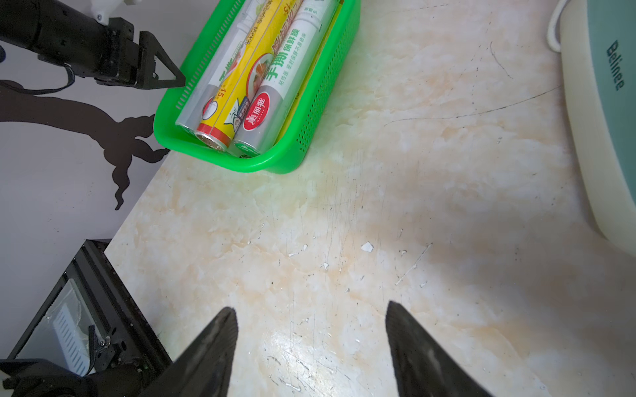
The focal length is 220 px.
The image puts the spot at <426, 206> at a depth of twenty-six centimetres.
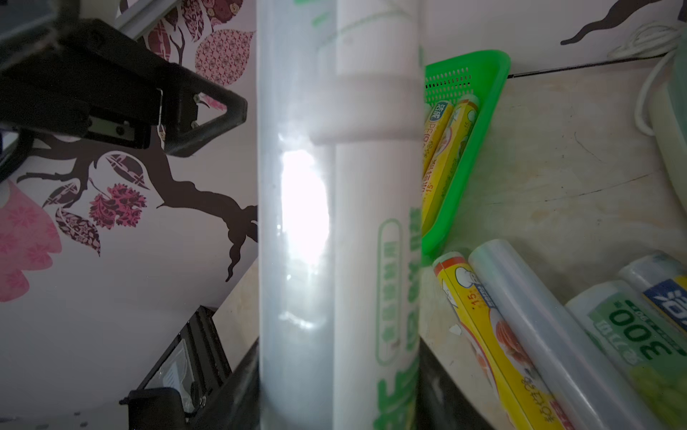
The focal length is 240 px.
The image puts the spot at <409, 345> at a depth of six centimetres.
